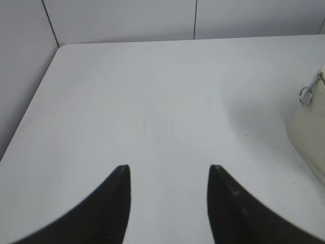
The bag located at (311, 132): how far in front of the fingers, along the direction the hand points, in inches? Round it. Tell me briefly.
Still 10 in.
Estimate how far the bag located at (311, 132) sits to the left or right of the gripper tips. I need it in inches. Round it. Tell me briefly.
For the bag located at (311, 132): 9 in to the right.
